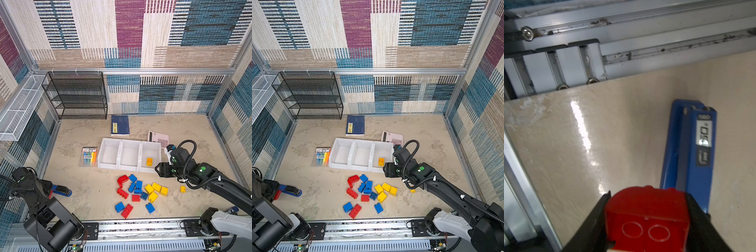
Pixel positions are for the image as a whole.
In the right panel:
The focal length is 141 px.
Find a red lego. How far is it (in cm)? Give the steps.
Location: (645, 209)
Edges: (604, 218), (690, 218)
Size in pixels = 690 − 604 = 86 px
Physical size ≈ 4.2 cm
Distance from the camera = focal length × physical size ÷ size in pixels = 141 × 4.2 ÷ 86 = 6.9 cm
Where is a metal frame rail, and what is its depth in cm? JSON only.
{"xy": [650, 52], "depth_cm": 14.8}
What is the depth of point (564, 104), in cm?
12.7
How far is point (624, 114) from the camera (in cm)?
13.7
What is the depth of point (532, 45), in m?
0.153
